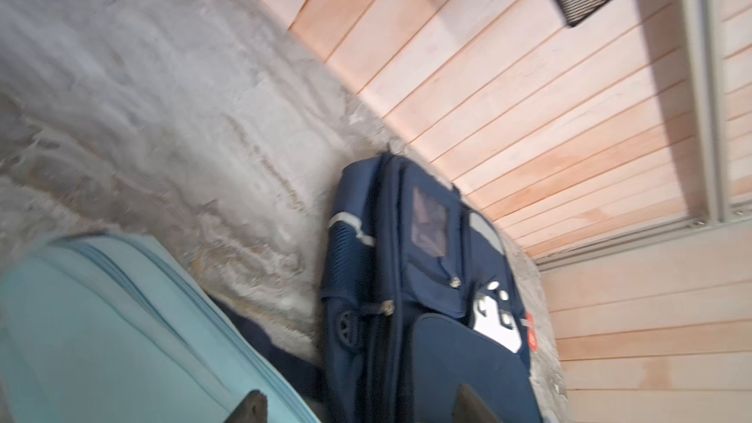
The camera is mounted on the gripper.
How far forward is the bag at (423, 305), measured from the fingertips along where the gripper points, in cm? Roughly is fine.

18 centimeters

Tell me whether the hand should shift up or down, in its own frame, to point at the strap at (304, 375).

down

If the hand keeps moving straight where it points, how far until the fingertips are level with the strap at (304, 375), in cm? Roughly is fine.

11 centimeters

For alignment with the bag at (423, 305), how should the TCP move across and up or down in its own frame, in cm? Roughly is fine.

right by 7 centimeters and down by 11 centimeters

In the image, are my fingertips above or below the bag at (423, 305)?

below

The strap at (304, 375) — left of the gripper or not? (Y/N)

Y

